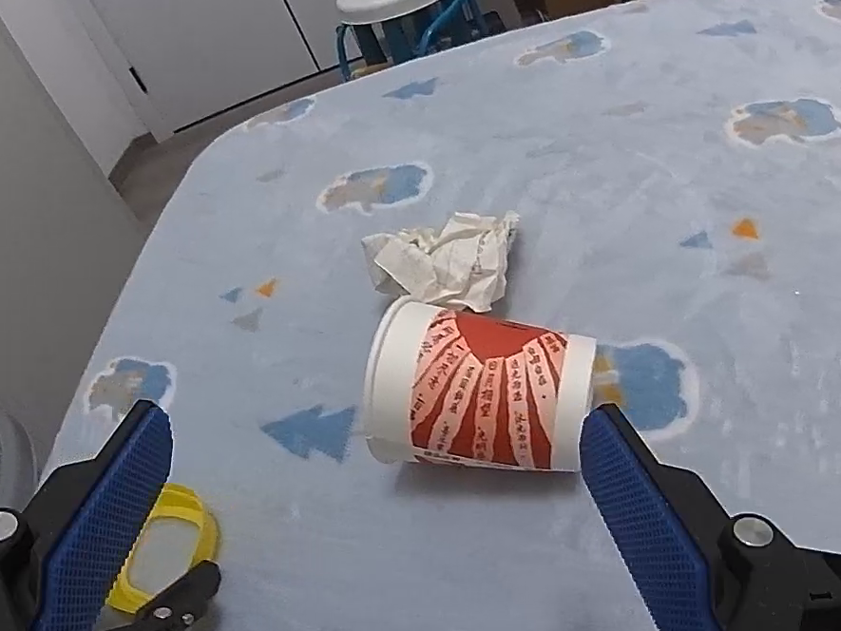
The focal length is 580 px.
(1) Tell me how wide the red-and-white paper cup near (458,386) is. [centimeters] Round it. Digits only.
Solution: 6
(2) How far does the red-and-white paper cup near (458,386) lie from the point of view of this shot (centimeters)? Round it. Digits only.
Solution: 20
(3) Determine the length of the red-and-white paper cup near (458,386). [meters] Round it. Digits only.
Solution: 0.08
